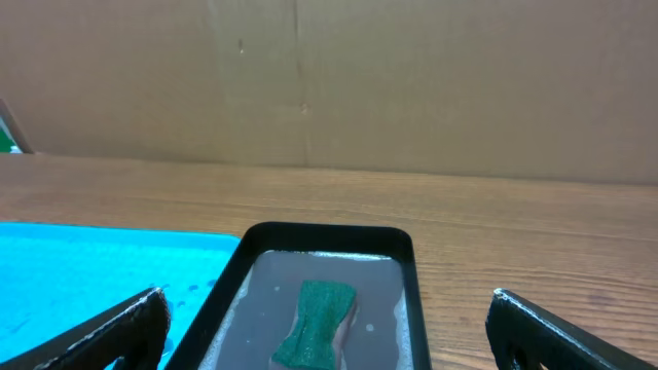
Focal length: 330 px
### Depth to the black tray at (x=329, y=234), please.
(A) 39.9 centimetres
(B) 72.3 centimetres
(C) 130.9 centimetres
(A)

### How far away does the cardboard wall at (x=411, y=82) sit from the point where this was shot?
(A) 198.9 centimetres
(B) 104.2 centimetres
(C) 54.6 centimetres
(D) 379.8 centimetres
(C)

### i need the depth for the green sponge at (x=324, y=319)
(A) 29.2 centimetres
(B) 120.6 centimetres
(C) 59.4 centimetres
(A)

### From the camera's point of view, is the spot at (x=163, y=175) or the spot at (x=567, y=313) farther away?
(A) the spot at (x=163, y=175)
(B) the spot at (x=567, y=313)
(A)

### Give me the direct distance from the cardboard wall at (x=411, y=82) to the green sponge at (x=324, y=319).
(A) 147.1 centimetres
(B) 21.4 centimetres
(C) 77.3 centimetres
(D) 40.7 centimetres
(D)

